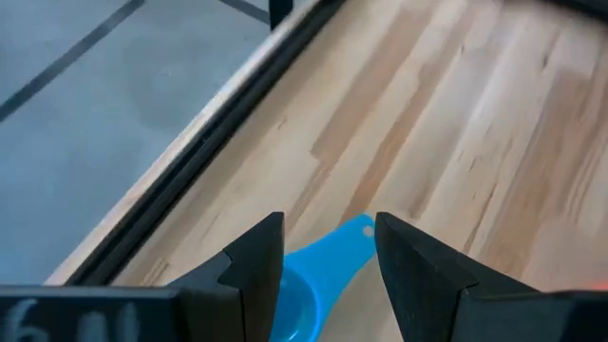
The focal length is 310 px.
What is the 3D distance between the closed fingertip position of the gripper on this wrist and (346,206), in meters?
0.165

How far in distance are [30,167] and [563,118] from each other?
1.654 meters

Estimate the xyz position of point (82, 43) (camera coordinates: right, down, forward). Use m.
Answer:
(-1.098, -0.640, 1.491)

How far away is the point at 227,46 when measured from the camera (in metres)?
1.482

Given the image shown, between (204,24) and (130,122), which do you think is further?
(204,24)

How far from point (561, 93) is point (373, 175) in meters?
0.233

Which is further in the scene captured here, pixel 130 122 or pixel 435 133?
pixel 130 122

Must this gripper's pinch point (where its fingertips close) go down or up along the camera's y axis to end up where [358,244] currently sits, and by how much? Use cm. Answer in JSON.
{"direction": "down", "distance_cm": 3.4}

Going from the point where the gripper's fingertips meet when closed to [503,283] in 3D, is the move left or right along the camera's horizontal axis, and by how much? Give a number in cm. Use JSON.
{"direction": "right", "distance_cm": 3.0}

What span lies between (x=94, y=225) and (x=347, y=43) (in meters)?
1.188

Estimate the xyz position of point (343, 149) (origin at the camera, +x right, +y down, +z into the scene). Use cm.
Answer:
(3.6, -2.3, 29.4)

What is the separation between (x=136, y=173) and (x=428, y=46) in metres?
1.193

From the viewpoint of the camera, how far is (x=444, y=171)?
0.287m

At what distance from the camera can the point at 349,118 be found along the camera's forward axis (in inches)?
12.14

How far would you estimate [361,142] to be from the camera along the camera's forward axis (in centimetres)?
29.8

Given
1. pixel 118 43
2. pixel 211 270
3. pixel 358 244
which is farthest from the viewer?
pixel 118 43

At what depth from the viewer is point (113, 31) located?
5.011 feet

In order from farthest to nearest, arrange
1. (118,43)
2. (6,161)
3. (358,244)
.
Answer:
(118,43), (6,161), (358,244)

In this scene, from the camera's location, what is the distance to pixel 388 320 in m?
0.236

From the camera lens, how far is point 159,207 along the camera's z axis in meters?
0.259

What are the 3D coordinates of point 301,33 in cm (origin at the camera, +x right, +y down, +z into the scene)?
(-0.5, -15.3, 33.5)

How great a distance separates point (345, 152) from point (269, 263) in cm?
22.4

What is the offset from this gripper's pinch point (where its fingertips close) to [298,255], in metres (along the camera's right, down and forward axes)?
(-0.015, 0.039, 0.112)

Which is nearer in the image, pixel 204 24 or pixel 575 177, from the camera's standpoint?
pixel 575 177

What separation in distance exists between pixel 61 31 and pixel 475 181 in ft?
6.559

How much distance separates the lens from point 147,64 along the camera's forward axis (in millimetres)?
1441

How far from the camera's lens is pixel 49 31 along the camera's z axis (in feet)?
5.016
